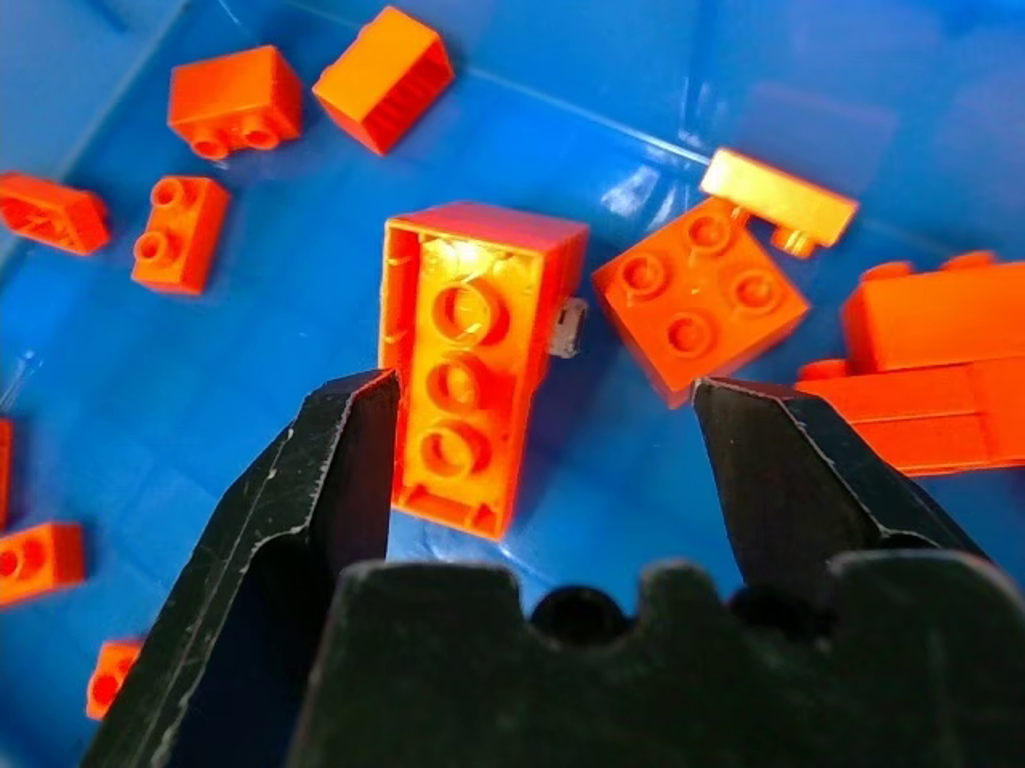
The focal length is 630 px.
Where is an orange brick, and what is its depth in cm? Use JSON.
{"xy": [695, 296], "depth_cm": 13.0}
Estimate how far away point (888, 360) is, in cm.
11.7
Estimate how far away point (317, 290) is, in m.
0.171
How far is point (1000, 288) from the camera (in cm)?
11.8
